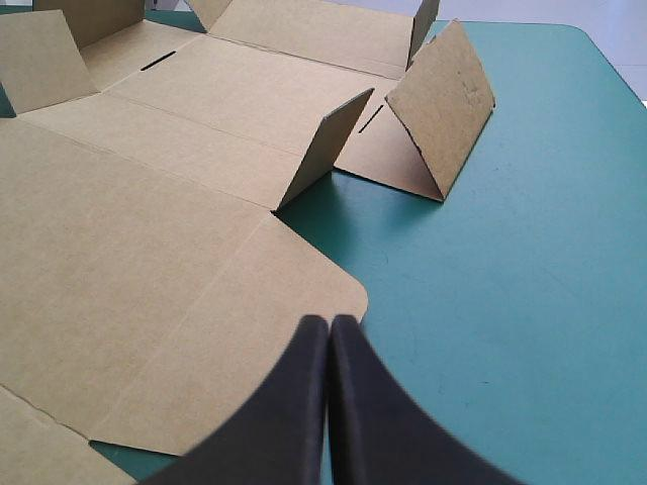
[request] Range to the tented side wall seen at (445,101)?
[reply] 43.7 cm
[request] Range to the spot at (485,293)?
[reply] 33.9 cm
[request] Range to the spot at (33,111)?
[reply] 48.8 cm
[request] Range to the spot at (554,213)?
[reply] 40.2 cm
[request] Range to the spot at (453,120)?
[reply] 44.4 cm
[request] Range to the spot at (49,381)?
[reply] 28.2 cm
